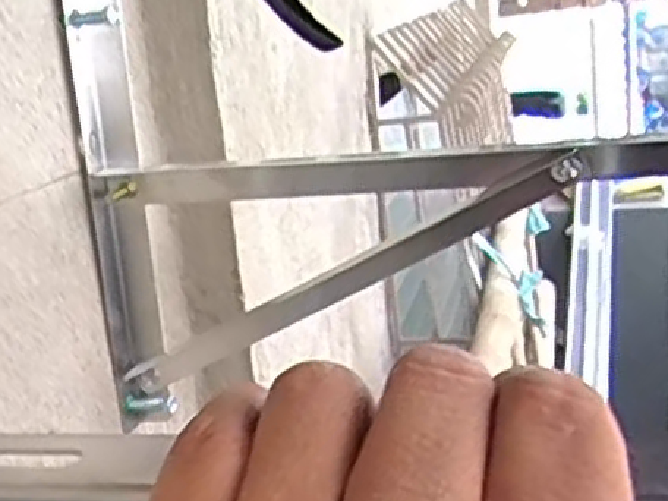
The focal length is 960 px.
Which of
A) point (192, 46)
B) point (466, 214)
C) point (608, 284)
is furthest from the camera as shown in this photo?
point (608, 284)

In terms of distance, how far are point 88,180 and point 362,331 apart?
0.86m

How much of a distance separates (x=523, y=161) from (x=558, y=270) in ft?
7.54

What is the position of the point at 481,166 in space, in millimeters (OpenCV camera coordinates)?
(90, -52, 600)

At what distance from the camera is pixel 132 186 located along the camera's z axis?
674 millimetres

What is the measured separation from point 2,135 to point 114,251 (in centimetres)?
14.5

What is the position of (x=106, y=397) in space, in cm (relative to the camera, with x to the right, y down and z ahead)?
(-16.0, 10.4, 66.5)

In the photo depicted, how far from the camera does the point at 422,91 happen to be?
221.5 cm

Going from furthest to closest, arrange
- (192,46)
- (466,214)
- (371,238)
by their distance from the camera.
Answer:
(371,238), (192,46), (466,214)

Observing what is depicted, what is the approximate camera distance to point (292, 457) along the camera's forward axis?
17.5 centimetres

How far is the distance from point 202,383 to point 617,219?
2084 millimetres

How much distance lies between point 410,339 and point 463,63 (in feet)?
2.58

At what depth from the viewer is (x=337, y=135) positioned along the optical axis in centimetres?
134.7

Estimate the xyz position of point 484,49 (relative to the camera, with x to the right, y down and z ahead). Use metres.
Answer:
(0.337, -0.454, 2.207)

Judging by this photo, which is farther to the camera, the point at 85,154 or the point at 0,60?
the point at 85,154

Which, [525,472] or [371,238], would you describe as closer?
[525,472]

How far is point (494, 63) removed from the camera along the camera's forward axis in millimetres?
2251

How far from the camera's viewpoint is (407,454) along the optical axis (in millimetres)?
168

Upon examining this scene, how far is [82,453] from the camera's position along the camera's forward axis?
0.22 meters

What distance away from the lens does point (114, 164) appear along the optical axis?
0.67 meters

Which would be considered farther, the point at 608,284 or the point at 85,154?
the point at 608,284

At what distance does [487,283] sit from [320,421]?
149.4 cm

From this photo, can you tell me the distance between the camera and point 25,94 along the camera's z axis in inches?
22.95
